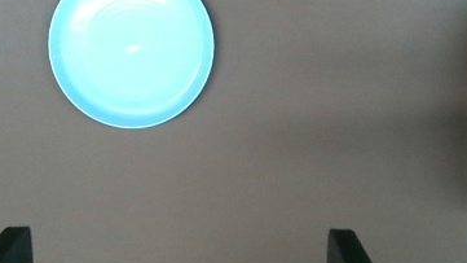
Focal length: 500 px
Query: The light blue plate at (131, 30) is on the left or the right of the end effector?
Result: left
Query: What distance along the pointing axis separates the jaws from the light blue plate at (131, 30) in cm?
Result: 41.0 centimetres
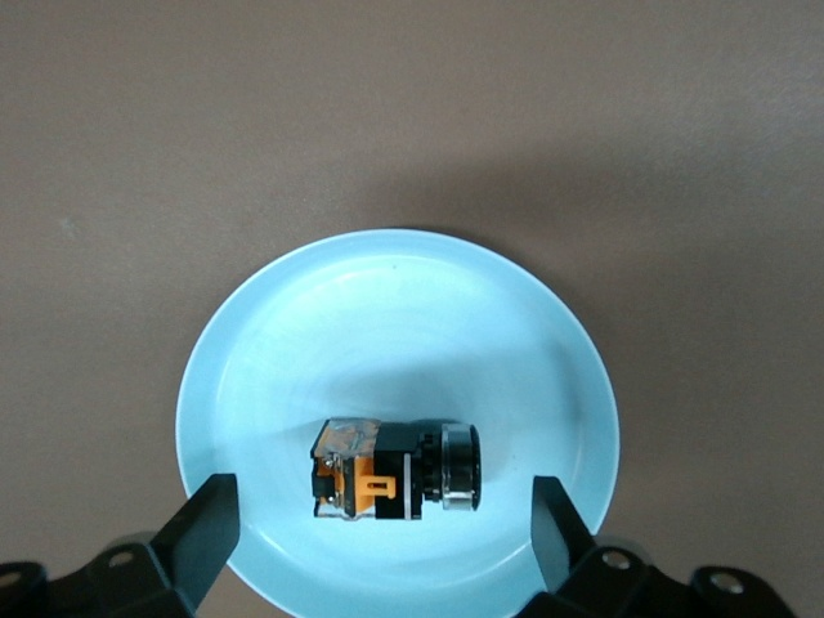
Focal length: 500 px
Query: What distance along the pointing axis separates the jaws from the light blue plate at (390, 325) in cm?
Result: 5.0 centimetres
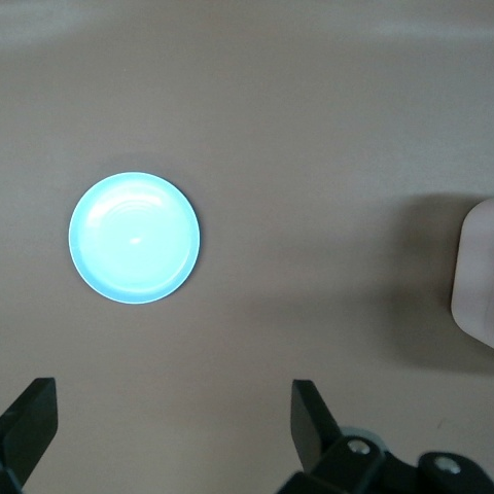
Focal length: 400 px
Query: What distance along the pointing axis separates the jaws from the light blue plate at (135, 232) in cm?
Result: 41.3 centimetres
